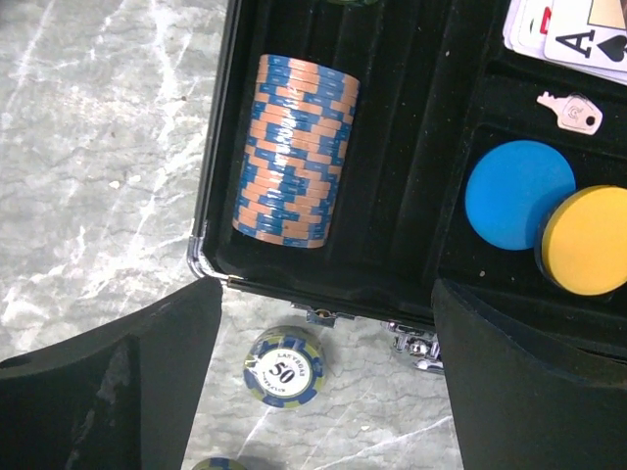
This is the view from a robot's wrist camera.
Horizontally, the blue disc at column 521, row 180 is offset from the gripper to the right.
Measured along the approach axis, the fingertips are short of the blue disc at column 521, row 180 by 5.7 cm.
Measured from the fingertips, the yellow disc at column 597, row 240 is 12.4 cm away.
